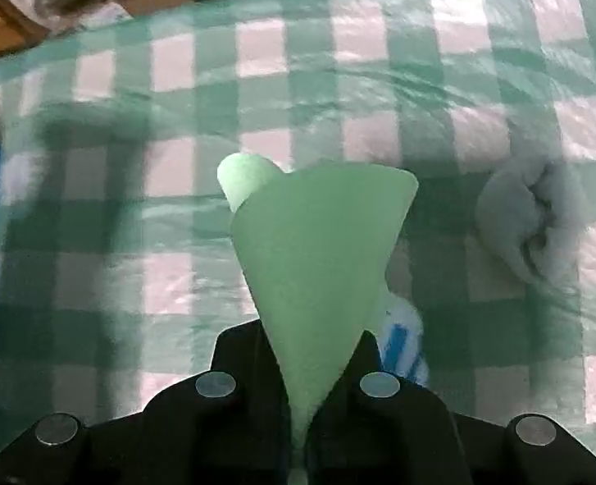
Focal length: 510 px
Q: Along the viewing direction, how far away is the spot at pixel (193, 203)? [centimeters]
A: I'd estimate 28.8 cm.
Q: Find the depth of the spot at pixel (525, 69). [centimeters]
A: About 24.7 cm from the camera.
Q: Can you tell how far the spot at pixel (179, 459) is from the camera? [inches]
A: Maybe 2.7 in.
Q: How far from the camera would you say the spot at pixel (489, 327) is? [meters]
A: I'd say 0.240 m.
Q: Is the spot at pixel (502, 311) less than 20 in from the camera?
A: Yes.
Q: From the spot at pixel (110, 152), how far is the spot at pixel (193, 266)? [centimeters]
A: I get 9.4 cm.
